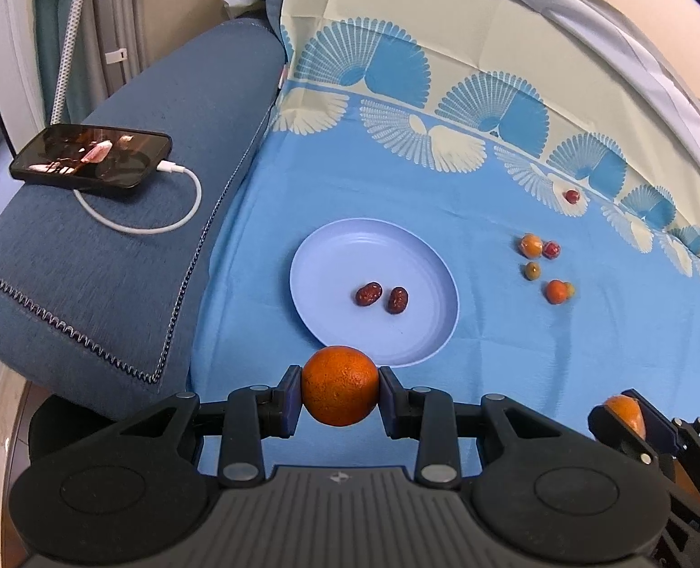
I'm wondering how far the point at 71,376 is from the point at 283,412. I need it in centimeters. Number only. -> 17.4
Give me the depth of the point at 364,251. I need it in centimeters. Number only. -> 42.3
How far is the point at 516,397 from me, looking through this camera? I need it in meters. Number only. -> 0.358
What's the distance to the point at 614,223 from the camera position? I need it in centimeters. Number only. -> 64.2
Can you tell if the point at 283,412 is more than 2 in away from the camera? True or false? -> True
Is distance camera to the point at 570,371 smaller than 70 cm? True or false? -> True
